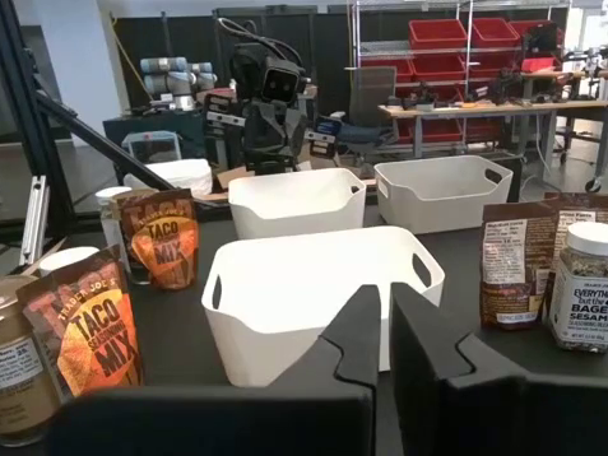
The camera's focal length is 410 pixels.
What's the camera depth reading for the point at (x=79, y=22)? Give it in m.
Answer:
From the lens, the point at (x=79, y=22) is about 3.73m away.
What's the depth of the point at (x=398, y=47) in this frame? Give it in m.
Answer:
The camera depth at the point at (x=398, y=47) is 3.56m.
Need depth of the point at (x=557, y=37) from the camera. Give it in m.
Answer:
The z-distance from the camera to the point at (x=557, y=37) is 3.35m.
